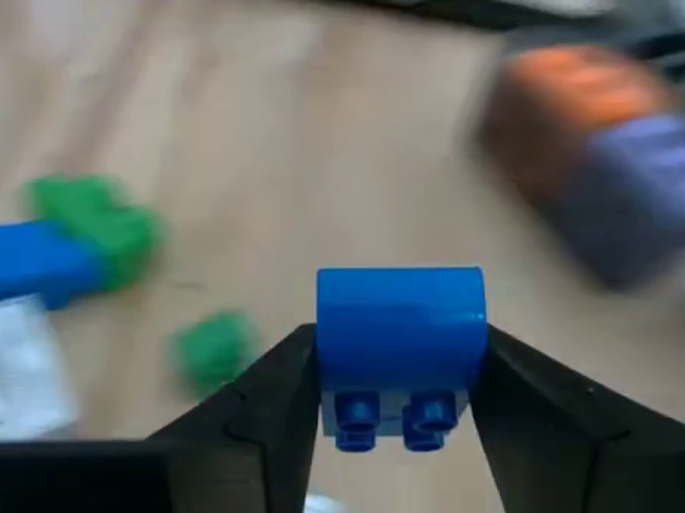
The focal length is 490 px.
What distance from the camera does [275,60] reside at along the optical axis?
40.6 centimetres

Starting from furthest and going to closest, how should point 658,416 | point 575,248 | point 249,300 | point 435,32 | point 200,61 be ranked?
point 435,32 > point 200,61 > point 575,248 > point 249,300 > point 658,416

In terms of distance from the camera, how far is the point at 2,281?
20.1 cm

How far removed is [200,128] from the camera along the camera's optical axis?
33.3cm

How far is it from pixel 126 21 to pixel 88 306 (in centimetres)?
28.2

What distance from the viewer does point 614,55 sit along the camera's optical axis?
1.107 ft

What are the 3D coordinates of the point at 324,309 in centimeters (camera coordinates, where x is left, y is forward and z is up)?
(0.3, 8.9, -1.0)

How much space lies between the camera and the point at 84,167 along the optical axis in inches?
11.39

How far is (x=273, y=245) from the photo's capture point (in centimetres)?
28.1

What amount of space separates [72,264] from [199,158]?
0.406ft

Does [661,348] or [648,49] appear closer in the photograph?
[661,348]

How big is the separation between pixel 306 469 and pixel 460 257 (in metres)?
0.235

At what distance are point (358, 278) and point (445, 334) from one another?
0.063 ft

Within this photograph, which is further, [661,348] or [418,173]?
[418,173]

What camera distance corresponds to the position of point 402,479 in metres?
0.211

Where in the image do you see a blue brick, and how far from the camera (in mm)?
(400, 354), 89 mm

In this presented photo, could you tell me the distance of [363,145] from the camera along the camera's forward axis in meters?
0.356

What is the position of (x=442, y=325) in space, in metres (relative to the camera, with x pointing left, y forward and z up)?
(-0.018, 0.088, -0.013)
